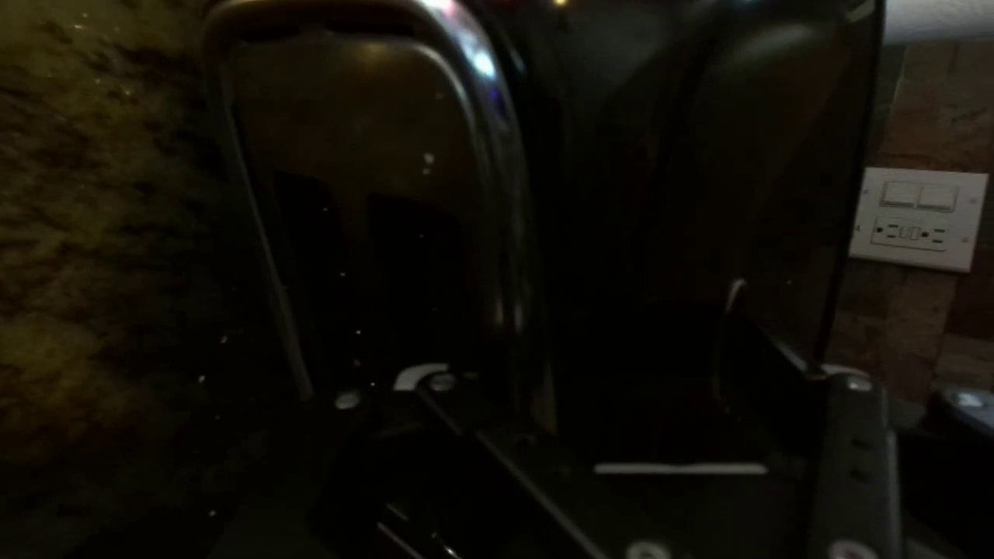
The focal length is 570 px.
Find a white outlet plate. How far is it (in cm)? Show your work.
Position in the image: (920, 220)
Edges: (911, 265), (925, 170)
Apparent span = √((925 - 911)² + (265 - 170)²) = 96 px
Actual span ≈ 10.9 cm
Distance = focal length × actual span / apparent span = 570 × 10.9 / 96 = 64.7 cm
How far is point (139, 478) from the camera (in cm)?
20.6
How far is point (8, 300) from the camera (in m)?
0.17
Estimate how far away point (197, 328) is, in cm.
21.2
